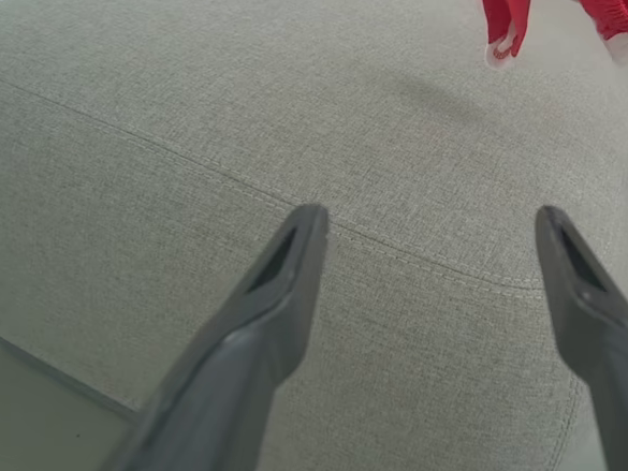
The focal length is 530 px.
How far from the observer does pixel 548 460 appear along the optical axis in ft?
0.952

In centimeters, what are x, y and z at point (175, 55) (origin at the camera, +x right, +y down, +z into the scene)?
(-9.2, -12.3, 37.3)

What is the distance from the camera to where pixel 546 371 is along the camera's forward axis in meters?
0.266

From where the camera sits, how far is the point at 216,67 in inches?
14.36

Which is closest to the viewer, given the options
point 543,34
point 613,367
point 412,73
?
point 613,367

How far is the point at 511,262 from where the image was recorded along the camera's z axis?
27.2 cm

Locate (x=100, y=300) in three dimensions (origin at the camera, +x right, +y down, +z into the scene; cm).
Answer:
(-14.0, 4.4, 39.0)

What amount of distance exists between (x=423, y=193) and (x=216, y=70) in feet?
0.552

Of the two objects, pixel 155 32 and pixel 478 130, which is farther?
pixel 155 32

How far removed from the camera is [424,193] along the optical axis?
0.295 m

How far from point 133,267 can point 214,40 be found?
0.169 meters

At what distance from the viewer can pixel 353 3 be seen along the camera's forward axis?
0.481 meters

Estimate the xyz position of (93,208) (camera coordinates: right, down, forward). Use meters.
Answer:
(-0.132, -0.017, 0.353)

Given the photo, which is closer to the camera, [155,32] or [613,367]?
[613,367]

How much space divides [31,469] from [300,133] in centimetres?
39.7

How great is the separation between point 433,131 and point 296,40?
14.0cm

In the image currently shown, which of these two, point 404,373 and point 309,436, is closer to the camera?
point 404,373

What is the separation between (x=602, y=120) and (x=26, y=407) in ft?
1.926

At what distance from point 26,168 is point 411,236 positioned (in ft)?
0.834

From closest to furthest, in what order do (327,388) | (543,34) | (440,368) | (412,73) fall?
(440,368) < (327,388) < (412,73) < (543,34)

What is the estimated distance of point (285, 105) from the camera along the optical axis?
33.9 cm

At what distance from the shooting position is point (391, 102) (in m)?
0.349

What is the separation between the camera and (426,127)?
1.087 feet
